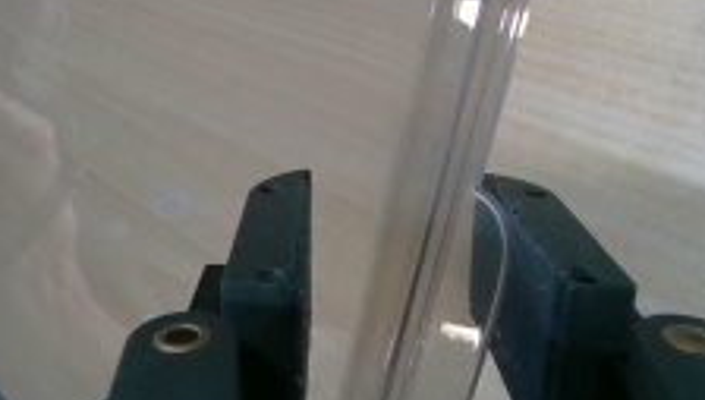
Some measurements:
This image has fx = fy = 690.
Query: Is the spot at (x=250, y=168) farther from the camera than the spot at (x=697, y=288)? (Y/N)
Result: Y.
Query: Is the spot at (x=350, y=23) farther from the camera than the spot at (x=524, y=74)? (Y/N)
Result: Y.
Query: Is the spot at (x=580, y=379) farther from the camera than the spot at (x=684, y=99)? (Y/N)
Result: N.
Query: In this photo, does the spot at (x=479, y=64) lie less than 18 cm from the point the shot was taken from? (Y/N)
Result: Y.
